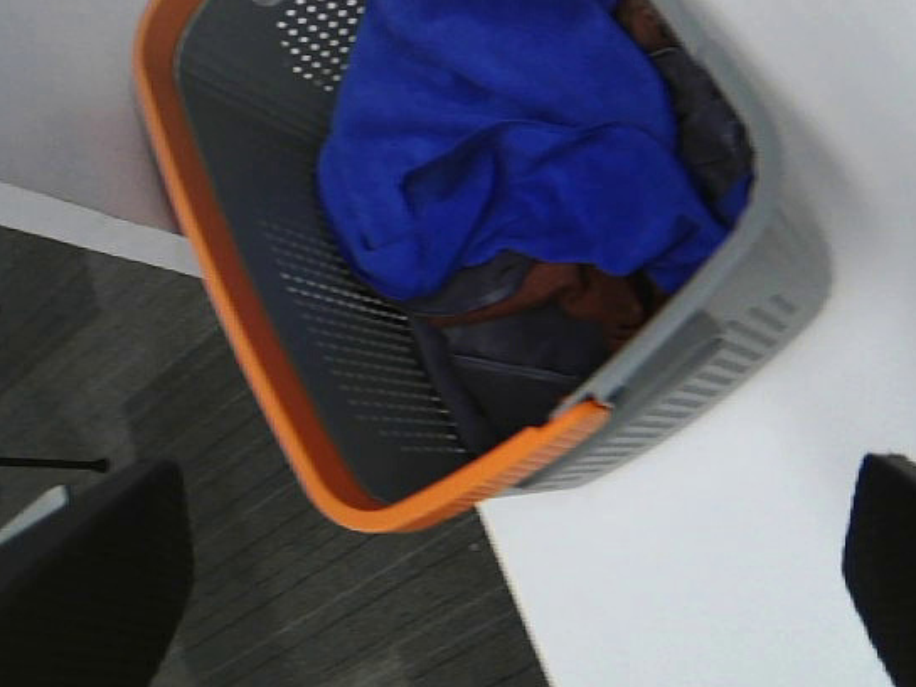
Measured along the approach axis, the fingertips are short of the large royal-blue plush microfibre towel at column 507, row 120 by 39 cm.
